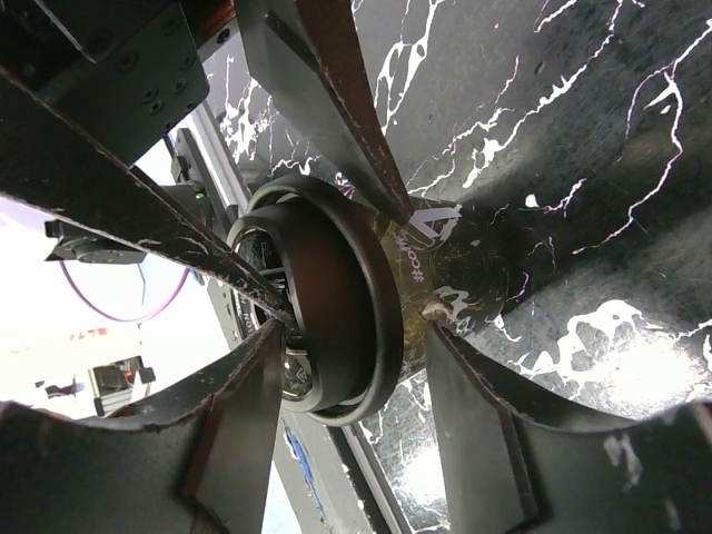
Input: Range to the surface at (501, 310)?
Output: ~204 mm.
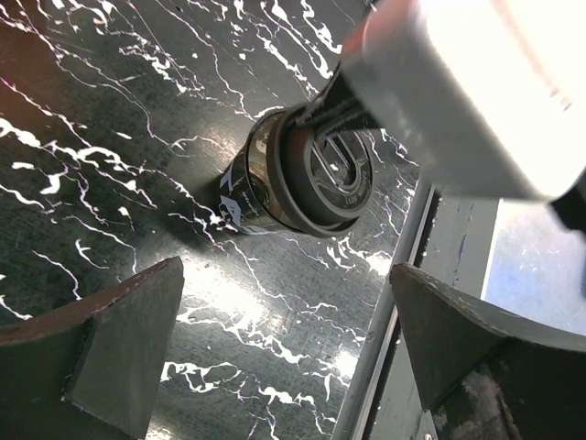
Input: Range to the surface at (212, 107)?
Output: ~319 mm.
